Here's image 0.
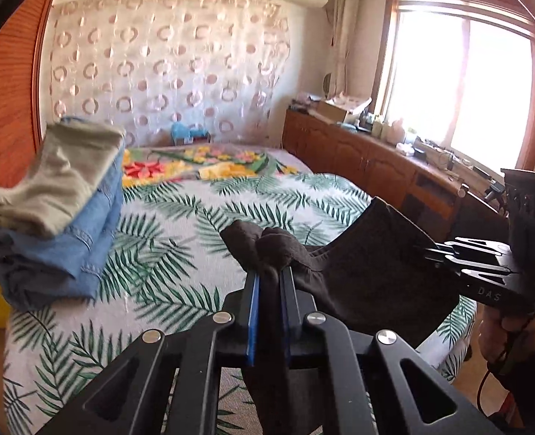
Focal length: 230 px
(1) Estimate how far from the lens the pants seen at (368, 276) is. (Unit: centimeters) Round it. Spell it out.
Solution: Seventeen centimetres
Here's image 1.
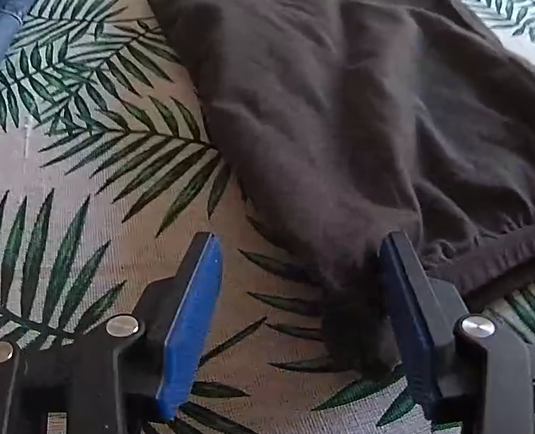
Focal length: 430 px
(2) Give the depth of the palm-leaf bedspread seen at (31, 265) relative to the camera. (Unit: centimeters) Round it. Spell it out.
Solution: Fifteen centimetres
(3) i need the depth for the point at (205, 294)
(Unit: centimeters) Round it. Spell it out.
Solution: Eleven centimetres
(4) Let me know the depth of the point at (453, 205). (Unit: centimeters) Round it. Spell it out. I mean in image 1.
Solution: Fifteen centimetres
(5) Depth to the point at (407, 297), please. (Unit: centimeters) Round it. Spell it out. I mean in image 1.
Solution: Nine centimetres
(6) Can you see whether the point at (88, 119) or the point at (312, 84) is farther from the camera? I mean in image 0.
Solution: The point at (312, 84)
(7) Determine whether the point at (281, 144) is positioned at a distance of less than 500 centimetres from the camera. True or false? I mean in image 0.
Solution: True
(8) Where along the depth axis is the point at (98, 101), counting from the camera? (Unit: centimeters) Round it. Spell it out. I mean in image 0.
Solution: One hundred thirty-three centimetres
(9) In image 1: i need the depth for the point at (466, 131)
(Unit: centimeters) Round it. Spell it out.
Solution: Eighteen centimetres
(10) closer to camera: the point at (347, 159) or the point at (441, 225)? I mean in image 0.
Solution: The point at (441, 225)
